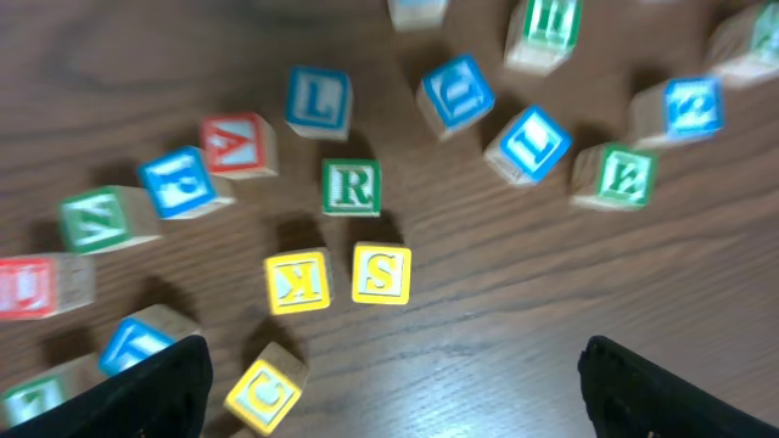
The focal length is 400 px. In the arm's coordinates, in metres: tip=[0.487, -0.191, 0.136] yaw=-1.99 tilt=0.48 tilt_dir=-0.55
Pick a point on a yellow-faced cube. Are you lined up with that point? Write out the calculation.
Yellow-faced cube: at (382, 259)
Where the gripper would land: (375, 287)
Gap right in the picture ≈ 0.004 m
Gap up in the picture ≈ 0.015 m
Picture right, in the arm's axes = (cos(yaw), sin(yaw)) = (cos(-1.99), sin(-1.99)) = (-0.407, -0.913)
Picture up, in the arm's axes = (-sin(yaw), cos(yaw)) = (0.913, -0.407)
Move = gap right × picture right + gap up × picture up = 0.004 × (-0.407, -0.913) + 0.015 × (0.913, -0.407) = (0.012, -0.010) m
New position = tip + move = (0.487, -0.191) + (0.012, -0.010) = (0.499, -0.201) m
Distance to move = √(0.012² + (-0.010)²) = 0.016 m
Lined up (within 0.02 m)? 0.016 < 0.02, so yes
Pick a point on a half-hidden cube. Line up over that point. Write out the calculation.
Half-hidden cube: at (455, 97)
Where the gripper would land: (375, 287)
Gap right in the picture ≈ 0.042 m
Gap up in the picture ≈ 0.101 m
Picture right, in the arm's axes = (cos(yaw), sin(yaw)) = (cos(-1.99), sin(-1.99)) = (-0.407, -0.913)
Picture up, in the arm's axes = (-sin(yaw), cos(yaw)) = (0.913, -0.407)
Move = gap right × picture right + gap up × picture up = 0.042 × (-0.407, -0.913) + 0.101 × (0.913, -0.407) = (0.075, -0.079) m
New position = tip + move = (0.487, -0.191) + (0.075, -0.079) = (0.562, -0.270) m
Distance to move = √(0.075² + (-0.079)²) = 0.109 m
Lined up already (within 0.02 m)? 0.109 ≥ 0.02, so no
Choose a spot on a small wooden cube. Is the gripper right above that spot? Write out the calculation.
Small wooden cube: at (265, 393)
Where the gripper would land: (375, 287)
Gap right in the picture ≈ -0.056 m
Gap up in the picture ≈ -0.056 m
Picture right, in the arm's axes = (cos(yaw), sin(yaw)) = (cos(-1.99), sin(-1.99)) = (-0.407, -0.913)
Picture up, in the arm's axes = (-sin(yaw), cos(yaw)) = (0.913, -0.407)
Move = gap right × picture right + gap up × picture up = -0.056 × (-0.407, -0.913) + (-0.056) × (0.913, -0.407) = (-0.028, 0.074) m
New position = tip + move = (0.487, -0.191) + (-0.028, 0.074) = (0.459, -0.117) m
Distance to move = √((-0.028)² + 0.074²) = 0.079 m
Lined up (within 0.02 m)? 0.079 ≥ 0.02, so no
